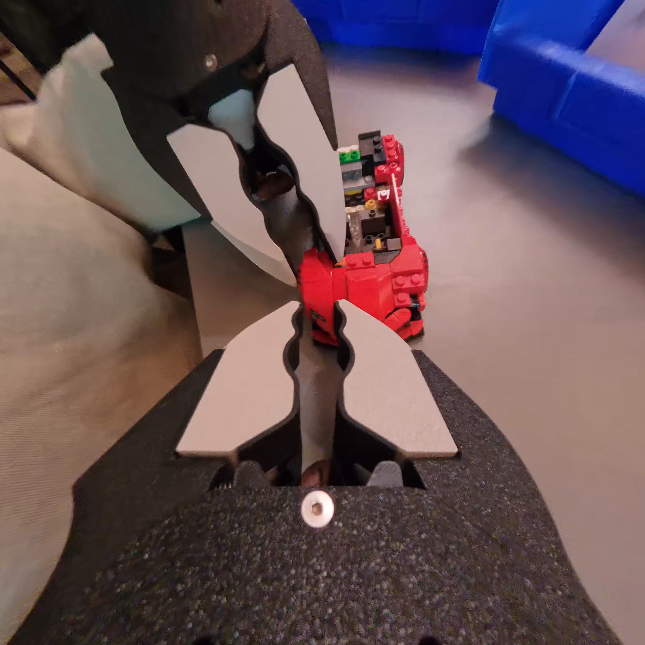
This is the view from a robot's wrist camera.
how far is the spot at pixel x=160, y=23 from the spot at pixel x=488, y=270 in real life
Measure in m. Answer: Around 0.200 metres.
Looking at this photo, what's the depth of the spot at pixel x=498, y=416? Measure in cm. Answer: Around 13.4 centimetres.
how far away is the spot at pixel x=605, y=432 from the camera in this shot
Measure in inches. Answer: Around 4.9 inches.
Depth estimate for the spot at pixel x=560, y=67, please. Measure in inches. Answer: Around 5.9 inches.
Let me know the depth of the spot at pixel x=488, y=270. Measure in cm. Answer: Around 16.5 centimetres.
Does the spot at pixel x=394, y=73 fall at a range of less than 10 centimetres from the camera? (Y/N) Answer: N.
